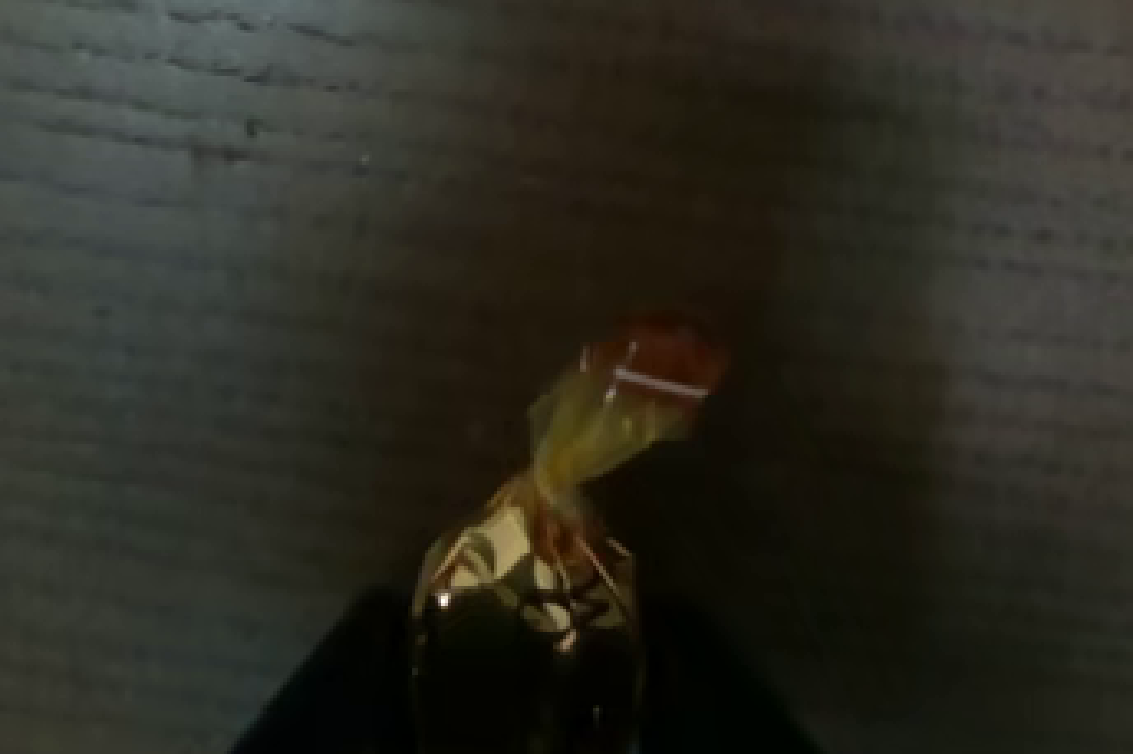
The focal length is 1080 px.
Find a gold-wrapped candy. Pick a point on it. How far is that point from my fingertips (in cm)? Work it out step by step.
Where the fingertips would meet: at (551, 592), depth ≈ 9.9 cm
Gold-wrapped candy: at (528, 627), depth ≈ 8.6 cm
Forward = object depth − fingertip depth = 8.6 − 9.9 = -1.3 cm
Right of the fingertips ≈ -0.2 cm
Down from the fingertips ≈ -0.1 cm
Straight-line distance = √(forward² + right² + down²) = √((-1.3)² + (-0.2)² + (-0.1)²) = 1.3 cm
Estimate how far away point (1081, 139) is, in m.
0.089
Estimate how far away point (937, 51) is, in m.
0.088
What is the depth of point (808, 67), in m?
0.089
